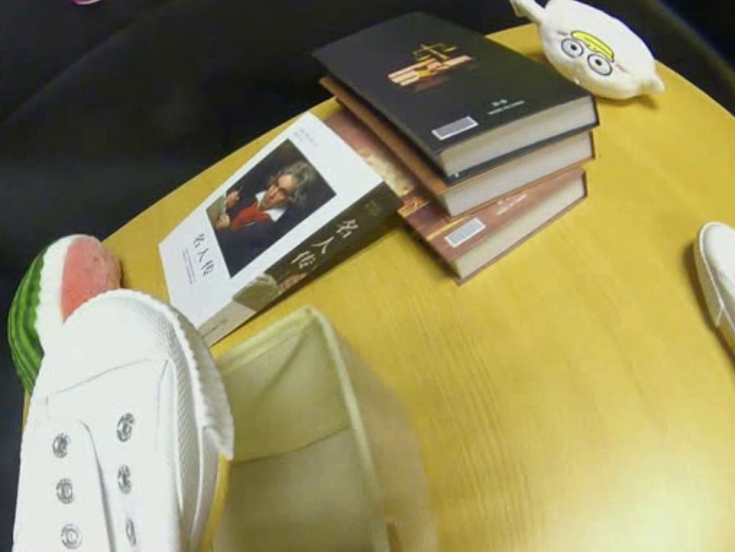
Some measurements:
The camera sees the spot at pixel (96, 203) at a depth of 703 millimeters.
The distance from the camera to the light yellow wooden table at pixel (572, 429) is 320 millimeters.
Comparing how far the spot at pixel (158, 174) and the cover at pixel (271, 219) are from the camera, the nearer is the cover at pixel (271, 219).
